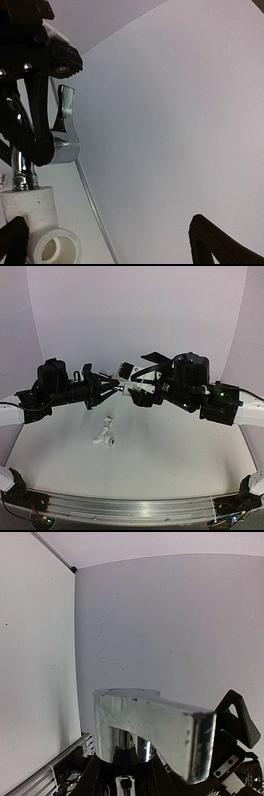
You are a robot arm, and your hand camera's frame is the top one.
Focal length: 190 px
Operator: From the fingertips, how far forward (along the gripper axis) is the short white elbow fitting located at (32, 211)? Use a full sentence.
Robot: The along-axis distance from the fingertips to the short white elbow fitting located at (32, 211) works out to 0.005m.
Operator: gripper axis vs the short white elbow fitting located at (32, 211): inside 0.02m?
Robot: no
